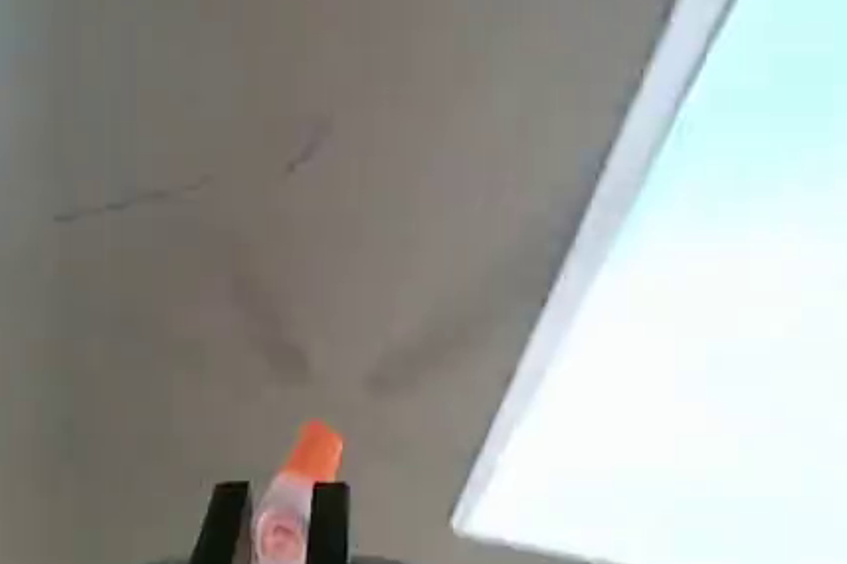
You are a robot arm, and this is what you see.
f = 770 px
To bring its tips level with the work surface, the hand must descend 11.4 cm.
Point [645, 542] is 0.0 cm above the work surface.
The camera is 20.9 cm above the work surface.
